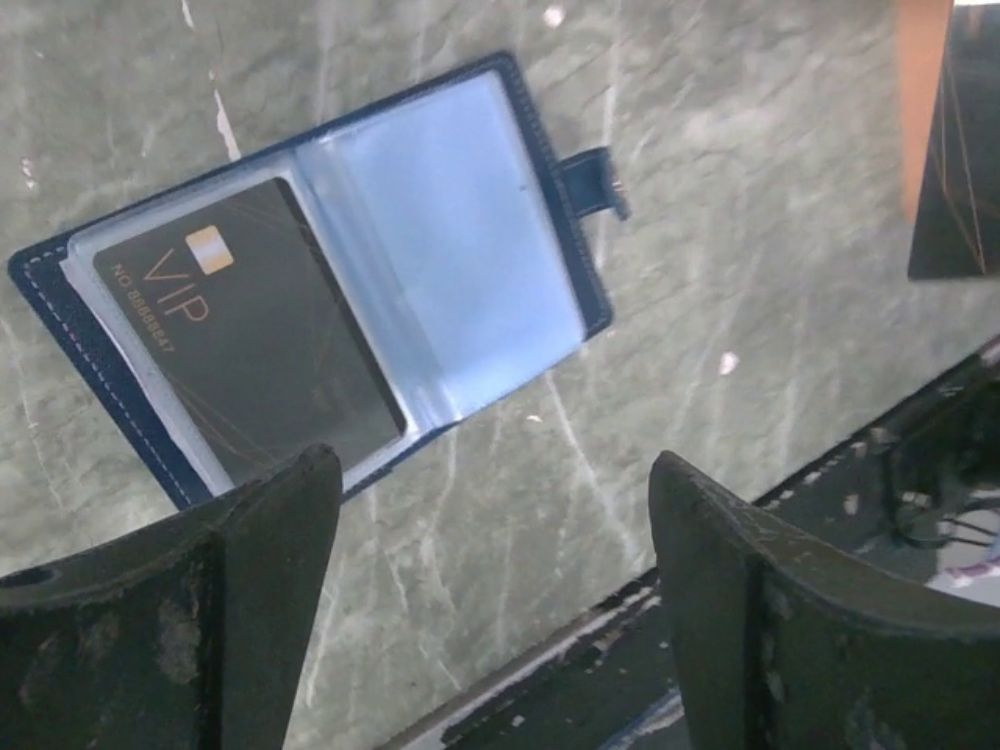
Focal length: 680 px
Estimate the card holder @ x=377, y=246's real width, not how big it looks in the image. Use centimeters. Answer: 10.1 centimeters or so.
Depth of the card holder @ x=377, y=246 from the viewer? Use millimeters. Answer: Estimated at 201 millimeters.
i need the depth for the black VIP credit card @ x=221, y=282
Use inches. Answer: The depth is 7.1 inches.
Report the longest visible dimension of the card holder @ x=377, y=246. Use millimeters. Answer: Looks like 172 millimeters.
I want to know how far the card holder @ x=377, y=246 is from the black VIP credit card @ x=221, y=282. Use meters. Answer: Just about 0.045 meters.
